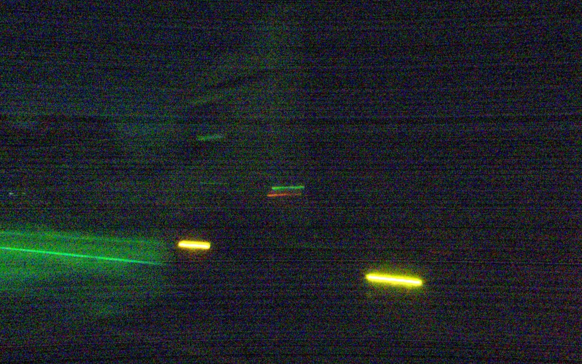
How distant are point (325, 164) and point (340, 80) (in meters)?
0.90

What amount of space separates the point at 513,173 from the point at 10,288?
25.0ft

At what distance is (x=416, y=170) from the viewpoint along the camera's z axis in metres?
3.95

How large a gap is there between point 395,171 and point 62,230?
63.2 ft

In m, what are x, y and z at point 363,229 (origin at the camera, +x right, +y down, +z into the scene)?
(0.90, 0.56, 5.15)

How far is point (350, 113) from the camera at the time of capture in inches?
174

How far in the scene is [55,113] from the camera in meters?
30.5

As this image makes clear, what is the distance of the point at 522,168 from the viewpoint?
11.3ft

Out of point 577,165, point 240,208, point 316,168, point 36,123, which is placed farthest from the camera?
point 36,123

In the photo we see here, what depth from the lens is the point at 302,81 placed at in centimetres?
492

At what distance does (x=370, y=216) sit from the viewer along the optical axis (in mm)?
5869

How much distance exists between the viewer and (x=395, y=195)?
13.4 feet

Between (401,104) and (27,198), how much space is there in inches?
941

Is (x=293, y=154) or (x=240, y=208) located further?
(x=240, y=208)

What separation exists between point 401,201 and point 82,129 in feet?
103

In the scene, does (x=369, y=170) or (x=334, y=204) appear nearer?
(x=334, y=204)

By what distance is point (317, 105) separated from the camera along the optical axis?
4783 millimetres

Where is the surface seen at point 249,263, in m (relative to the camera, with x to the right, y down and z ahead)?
(-0.53, 1.02, 5.39)

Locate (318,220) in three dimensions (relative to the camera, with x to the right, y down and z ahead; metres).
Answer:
(0.31, 0.41, 4.63)

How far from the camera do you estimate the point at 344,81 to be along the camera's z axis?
4560 millimetres

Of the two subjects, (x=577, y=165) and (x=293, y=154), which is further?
(x=293, y=154)

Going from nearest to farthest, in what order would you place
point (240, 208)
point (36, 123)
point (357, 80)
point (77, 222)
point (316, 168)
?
point (357, 80) < point (316, 168) < point (240, 208) < point (77, 222) < point (36, 123)

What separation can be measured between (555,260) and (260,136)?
11.8ft
